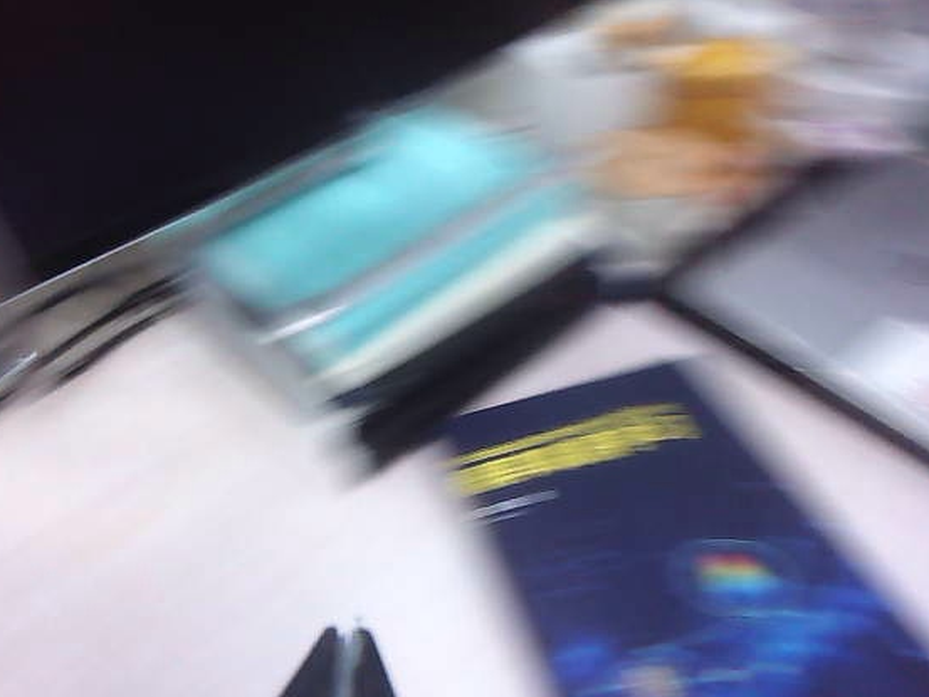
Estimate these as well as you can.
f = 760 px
Compared with the jaws, the book at column 709, row 585 is off to the right.
